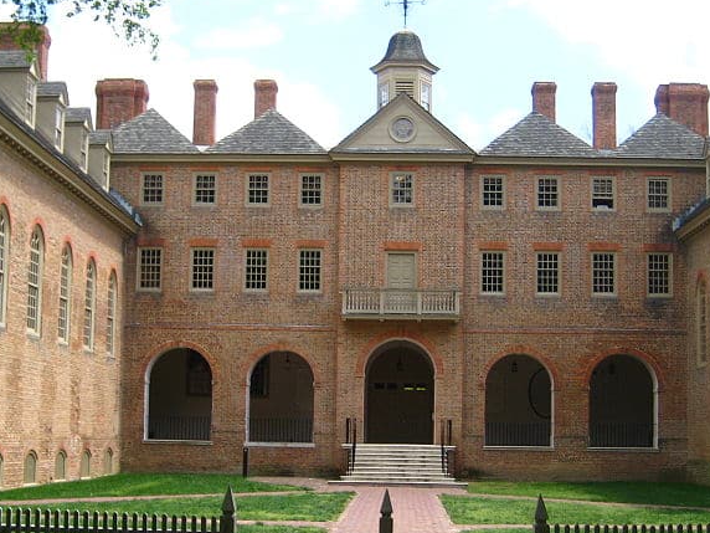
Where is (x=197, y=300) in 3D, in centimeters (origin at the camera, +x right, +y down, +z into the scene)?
(-476, 102, 3721)

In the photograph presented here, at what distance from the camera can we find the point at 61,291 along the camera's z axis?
30052 millimetres

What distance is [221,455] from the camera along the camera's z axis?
36615 mm

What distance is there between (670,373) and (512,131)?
898 centimetres

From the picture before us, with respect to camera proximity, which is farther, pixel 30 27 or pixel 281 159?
pixel 281 159

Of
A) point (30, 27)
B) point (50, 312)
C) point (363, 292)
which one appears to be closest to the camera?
point (30, 27)

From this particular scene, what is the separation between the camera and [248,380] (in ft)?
120

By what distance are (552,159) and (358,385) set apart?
9145mm

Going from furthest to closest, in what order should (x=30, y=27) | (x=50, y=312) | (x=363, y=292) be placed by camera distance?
(x=363, y=292) → (x=50, y=312) → (x=30, y=27)

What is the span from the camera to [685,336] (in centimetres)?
3689

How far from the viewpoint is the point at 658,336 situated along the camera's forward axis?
37.0 m

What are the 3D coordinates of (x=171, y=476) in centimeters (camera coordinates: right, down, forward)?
(-499, 571, 3325)

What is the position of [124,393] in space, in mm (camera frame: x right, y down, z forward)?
(-6915, 3802, 36702)

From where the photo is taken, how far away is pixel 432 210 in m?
37.4

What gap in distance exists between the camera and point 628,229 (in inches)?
1484

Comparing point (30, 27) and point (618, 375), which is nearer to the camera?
point (30, 27)

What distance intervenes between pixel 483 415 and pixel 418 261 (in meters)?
5.00

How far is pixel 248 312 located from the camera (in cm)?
3716

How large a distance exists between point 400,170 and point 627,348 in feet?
28.5

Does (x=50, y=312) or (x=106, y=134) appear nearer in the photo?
(x=50, y=312)

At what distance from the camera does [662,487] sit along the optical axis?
3205 cm

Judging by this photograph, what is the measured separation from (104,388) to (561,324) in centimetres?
1366

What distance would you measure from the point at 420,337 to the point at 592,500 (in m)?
11.0
